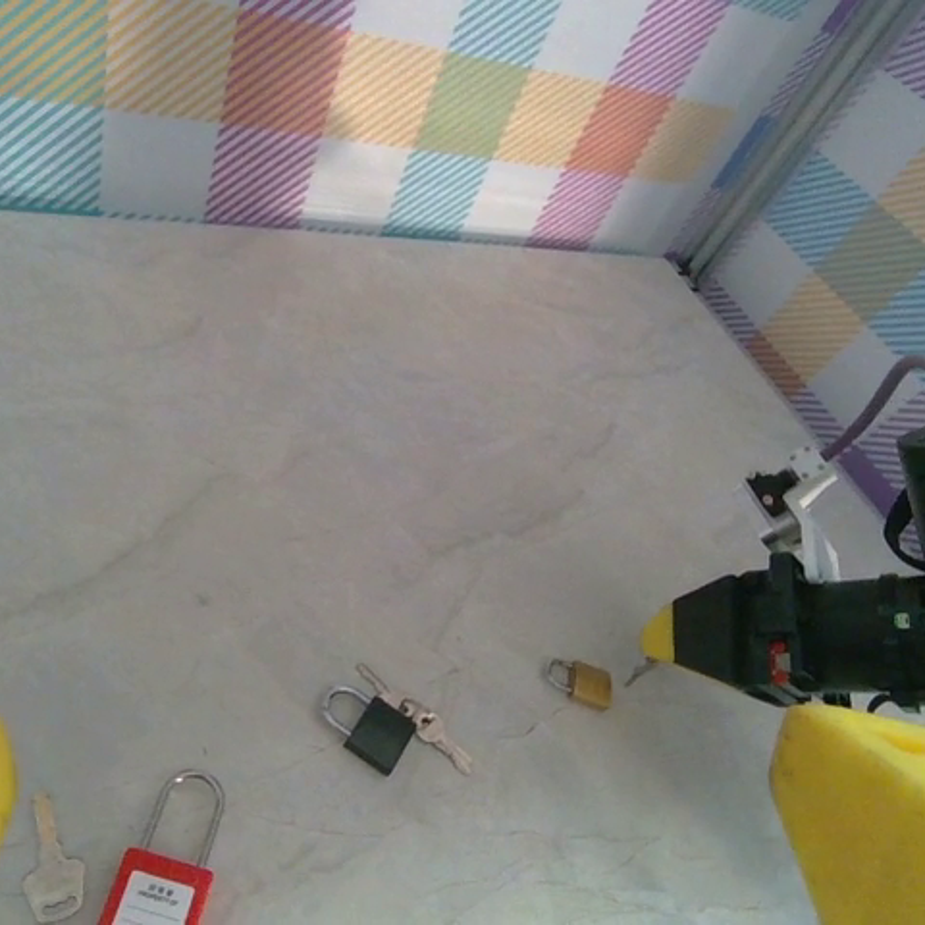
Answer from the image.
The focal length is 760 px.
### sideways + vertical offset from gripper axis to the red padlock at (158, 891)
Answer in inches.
left 3.7 inches and down 8.8 inches

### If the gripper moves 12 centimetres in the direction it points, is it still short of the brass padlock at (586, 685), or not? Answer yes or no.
yes

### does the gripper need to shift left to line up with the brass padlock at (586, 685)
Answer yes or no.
no

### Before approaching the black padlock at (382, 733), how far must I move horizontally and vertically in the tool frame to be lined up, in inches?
left 0.1 inches and down 8.9 inches

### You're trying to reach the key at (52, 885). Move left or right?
left

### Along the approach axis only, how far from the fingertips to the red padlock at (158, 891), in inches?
approximately 5.3 inches

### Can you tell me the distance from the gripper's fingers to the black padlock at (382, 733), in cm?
approximately 32.0 centimetres

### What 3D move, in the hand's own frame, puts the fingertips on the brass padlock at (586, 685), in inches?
right 4.8 inches, down 9.8 inches and forward 11.2 inches

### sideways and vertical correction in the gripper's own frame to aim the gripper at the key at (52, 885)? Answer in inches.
left 5.6 inches and down 8.9 inches

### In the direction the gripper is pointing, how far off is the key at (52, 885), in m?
approximately 0.139 metres

